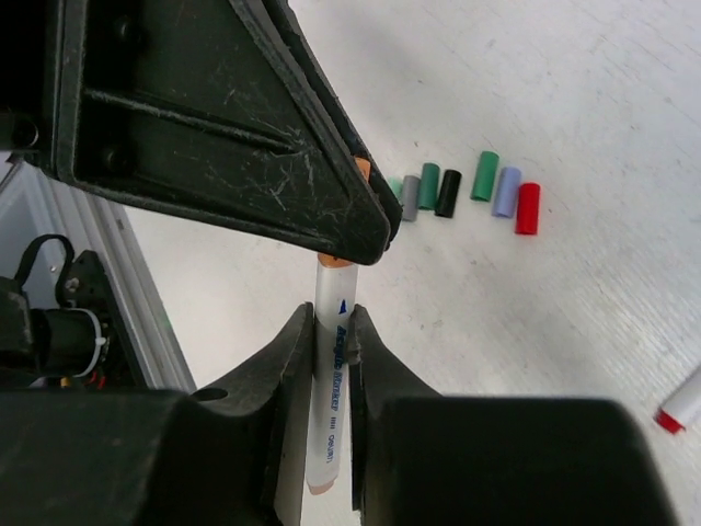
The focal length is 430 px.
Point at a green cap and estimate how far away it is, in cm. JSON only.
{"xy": [485, 174], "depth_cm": 26.7}
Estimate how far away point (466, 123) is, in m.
0.287
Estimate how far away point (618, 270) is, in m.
0.236
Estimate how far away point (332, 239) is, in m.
0.112
